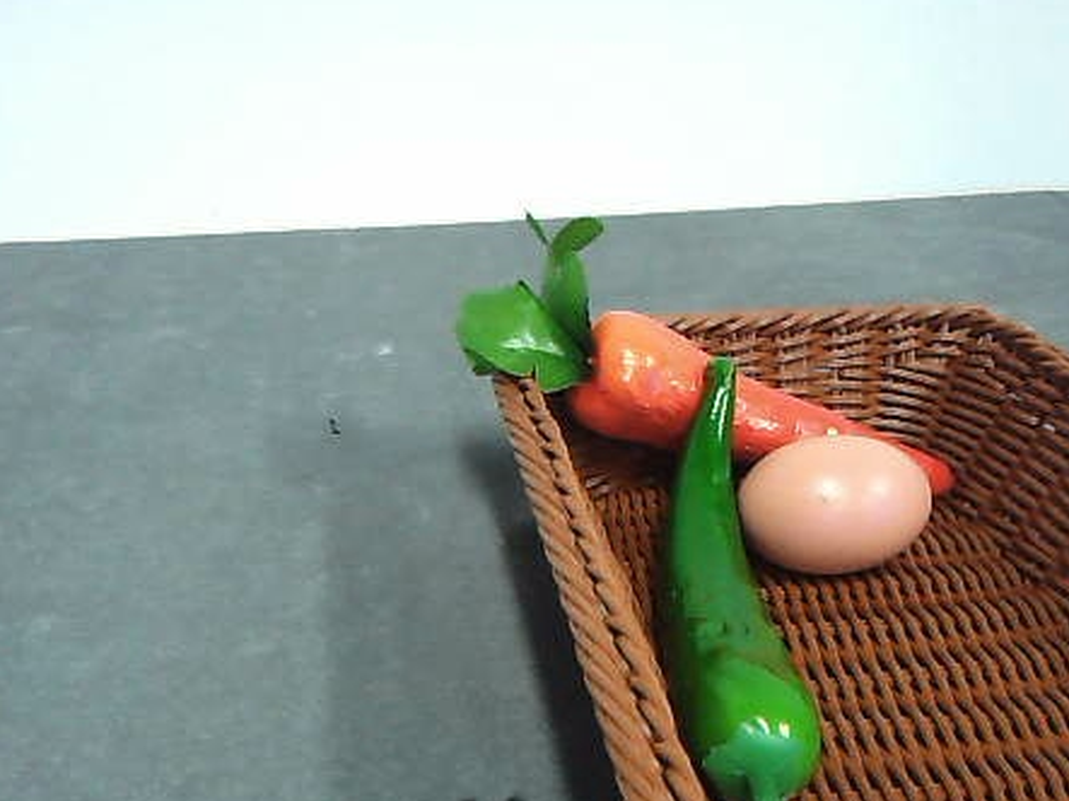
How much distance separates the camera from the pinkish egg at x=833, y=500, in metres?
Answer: 0.336 metres from the camera.
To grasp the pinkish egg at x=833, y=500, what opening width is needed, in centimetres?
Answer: The pinkish egg at x=833, y=500: about 5.9 centimetres.
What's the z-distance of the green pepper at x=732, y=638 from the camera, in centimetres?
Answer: Maybe 27.8 centimetres.
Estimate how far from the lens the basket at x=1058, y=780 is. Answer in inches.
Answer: It's 11.1 inches away.
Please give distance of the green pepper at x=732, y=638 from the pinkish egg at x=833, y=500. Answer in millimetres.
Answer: The distance is about 82 millimetres.
